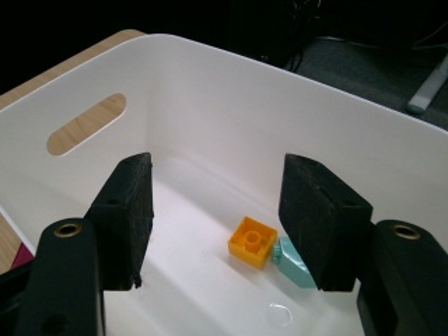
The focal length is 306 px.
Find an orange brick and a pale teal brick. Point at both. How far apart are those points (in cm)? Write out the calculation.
Orange brick: at (252, 242), depth: about 26.8 cm
Pale teal brick: at (291, 265), depth: about 23.5 cm
Difference across the image: about 2.6 cm
Depth difference = 26.8 - 23.5 = 3.3 cm
Total distance = sqrt(difference across the image^2 + depth difference^2) = sqrt(2.6^2 + 3.3^2) = 4.2 cm
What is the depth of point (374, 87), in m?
1.449
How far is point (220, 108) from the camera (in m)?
0.269
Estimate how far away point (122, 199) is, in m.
0.075
